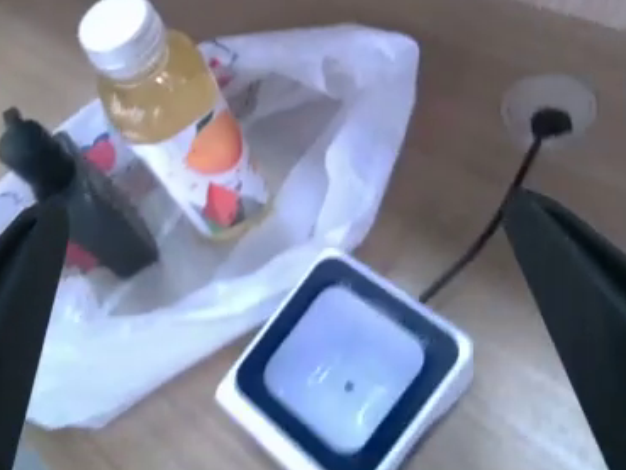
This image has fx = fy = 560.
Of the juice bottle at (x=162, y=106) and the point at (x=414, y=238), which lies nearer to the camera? the juice bottle at (x=162, y=106)
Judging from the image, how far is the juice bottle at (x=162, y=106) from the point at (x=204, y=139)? 3.4 cm
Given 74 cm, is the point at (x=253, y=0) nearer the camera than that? yes
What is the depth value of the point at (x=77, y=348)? 28.8 cm
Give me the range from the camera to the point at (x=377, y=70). 35.8 cm
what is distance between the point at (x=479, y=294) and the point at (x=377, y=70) 15.1 cm
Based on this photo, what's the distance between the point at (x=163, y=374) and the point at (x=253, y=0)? 35.5 cm
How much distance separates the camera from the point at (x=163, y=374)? 31.8 cm
